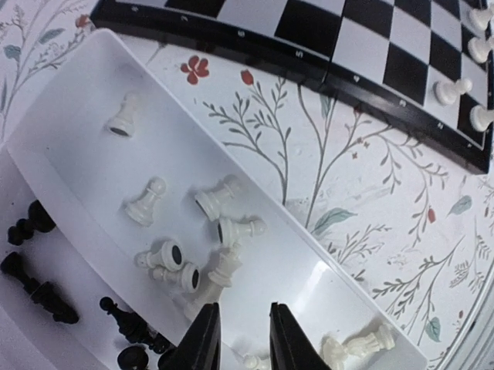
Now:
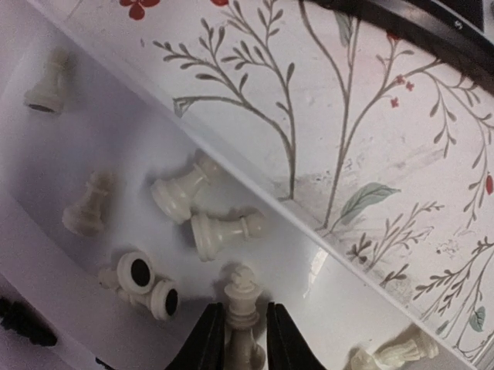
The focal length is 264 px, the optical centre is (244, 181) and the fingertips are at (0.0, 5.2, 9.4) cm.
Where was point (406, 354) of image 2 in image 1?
[368, 345]
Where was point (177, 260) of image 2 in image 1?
[202, 250]
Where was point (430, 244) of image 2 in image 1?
[381, 256]
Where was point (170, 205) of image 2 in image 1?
[209, 206]
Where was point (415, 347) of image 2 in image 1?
[375, 339]
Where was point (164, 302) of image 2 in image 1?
[192, 277]
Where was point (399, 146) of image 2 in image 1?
[356, 184]
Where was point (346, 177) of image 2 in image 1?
[319, 202]
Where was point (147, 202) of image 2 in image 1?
[186, 207]
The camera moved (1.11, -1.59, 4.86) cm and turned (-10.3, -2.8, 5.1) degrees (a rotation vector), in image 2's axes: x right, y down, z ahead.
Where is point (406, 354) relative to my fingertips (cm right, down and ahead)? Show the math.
Same point in image 1: (368, 345)
Lens distortion: too large to triangulate
Estimated depth ≈ 9.7 cm
Right of the camera ≈ 8.3 cm
Down from the camera ≈ 8.9 cm
From the fingertips = (right, down, depth) - fingertips = (8.3, 8.9, 9.7) - (0.0, 5.2, 9.4) = (8.3, 3.7, 0.3) cm
Between the fingers? no
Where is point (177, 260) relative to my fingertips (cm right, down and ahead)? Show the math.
Same point in image 1: (202, 250)
Lens distortion: small
Corrected for the turn = (202, 250) rotated by (10.3, 2.8, -5.1) degrees = (220, 204)
Parallax in y = 204 - 260 = -56 px
Pixels from centre = 204 - 181 = 23 px
Depth = (focal length · move down - pixels from centre · move ahead) / parallax = (264 · (-1.59) - 23 · 4.86) / (-56) = (-419.76 - 111.78) / (-56) = -531.54 / (-56) = 9.5 cm
Right of the camera ≈ -2.6 cm
Down from the camera ≈ 3.0 cm
From the fingertips = (right, down, depth) - fingertips = (-2.6, 3.0, 9.5) - (0.0, 5.2, 9.4) = (-2.6, -2.2, 0.1) cm
Between the fingers? no
